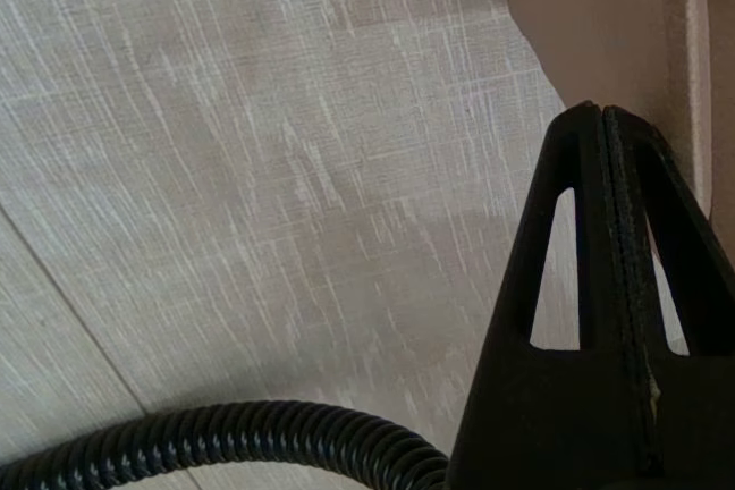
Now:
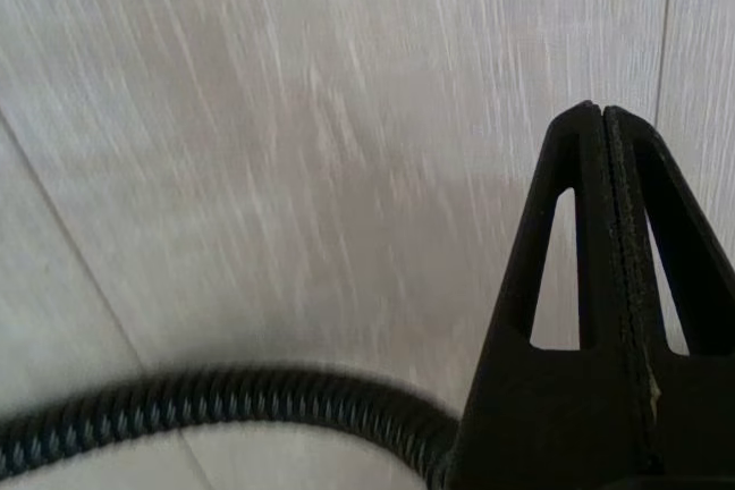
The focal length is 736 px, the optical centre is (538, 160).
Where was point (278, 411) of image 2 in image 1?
[272, 450]
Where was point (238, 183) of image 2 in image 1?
[222, 233]
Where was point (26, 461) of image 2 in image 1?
out of view
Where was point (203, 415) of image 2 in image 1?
[202, 455]
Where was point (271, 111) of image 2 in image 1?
[248, 165]
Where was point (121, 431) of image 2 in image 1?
[125, 473]
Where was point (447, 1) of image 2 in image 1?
[413, 51]
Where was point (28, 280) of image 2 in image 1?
[26, 336]
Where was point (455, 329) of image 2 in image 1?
[447, 355]
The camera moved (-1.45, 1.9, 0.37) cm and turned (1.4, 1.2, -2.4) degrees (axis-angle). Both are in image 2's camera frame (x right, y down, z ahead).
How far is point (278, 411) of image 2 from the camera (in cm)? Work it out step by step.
In image 1: (272, 450)
Lens distortion: small
Corrected for the turn = (272, 450) rotated by (-1.4, -1.2, 2.4) degrees = (239, 461)
Disparity in y = 461 − 411 = 50 px
Pixels from centre = 461 − 160 = 301 px
Depth = (focal length × move down − pixels from centre × move ahead) / disparity = (736 × 1.9 − 301 × 0.37) / 50 = (1398.4 − 111.37) / 50 = 1287.03 / 50 = 25.7 cm
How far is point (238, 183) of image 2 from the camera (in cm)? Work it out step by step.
In image 1: (222, 233)
Lens distortion: small
Corrected for the turn = (222, 233) rotated by (-1.4, -1.2, 2.4) degrees = (200, 238)
Disparity in y = 238 − 183 = 55 px
Pixels from centre = 238 − 160 = 78 px
Depth = (focal length × move down − pixels from centre × move ahead) / disparity = (736 × 1.9 − 78 × 0.37) / 55 = (1398.4 − 28.86) / 55 = 1369.54 / 55 = 24.9 cm
